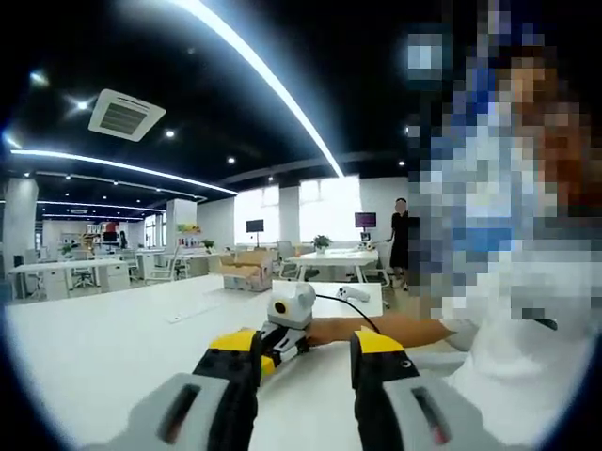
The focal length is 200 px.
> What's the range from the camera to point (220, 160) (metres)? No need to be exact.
~3.97 m.
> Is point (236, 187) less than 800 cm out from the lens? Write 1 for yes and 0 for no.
1
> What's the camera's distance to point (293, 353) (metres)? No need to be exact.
~0.29 m.
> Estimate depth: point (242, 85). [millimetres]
~1885 mm.
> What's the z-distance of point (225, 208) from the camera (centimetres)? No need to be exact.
~603 cm.
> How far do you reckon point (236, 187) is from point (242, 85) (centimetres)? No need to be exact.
~410 cm.
